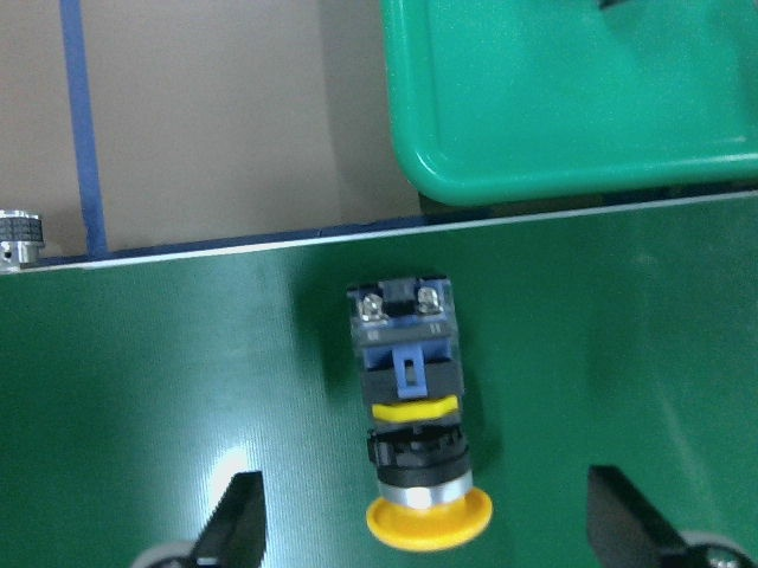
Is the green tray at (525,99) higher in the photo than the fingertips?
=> Yes
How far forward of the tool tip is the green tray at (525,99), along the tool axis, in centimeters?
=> About 10.5 cm
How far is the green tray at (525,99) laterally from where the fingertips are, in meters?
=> Right by 0.053 m
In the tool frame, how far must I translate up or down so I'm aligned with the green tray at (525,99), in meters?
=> Up by 0.130 m
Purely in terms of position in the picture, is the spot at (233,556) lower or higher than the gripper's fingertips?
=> Lower
